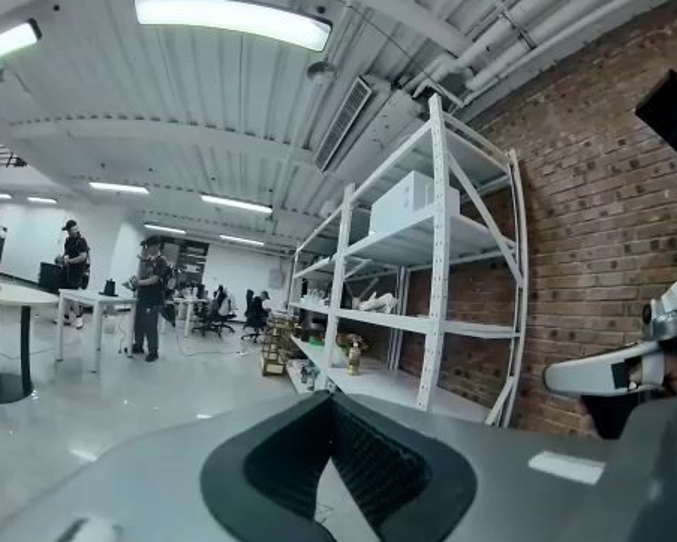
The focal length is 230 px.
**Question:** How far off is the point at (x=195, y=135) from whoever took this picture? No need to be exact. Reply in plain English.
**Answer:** Somewhere near 7 ft.

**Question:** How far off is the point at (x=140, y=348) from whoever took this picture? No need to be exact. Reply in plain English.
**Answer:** Somewhere near 8 ft.

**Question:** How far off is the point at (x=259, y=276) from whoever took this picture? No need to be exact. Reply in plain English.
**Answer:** Somewhere near 17 ft.

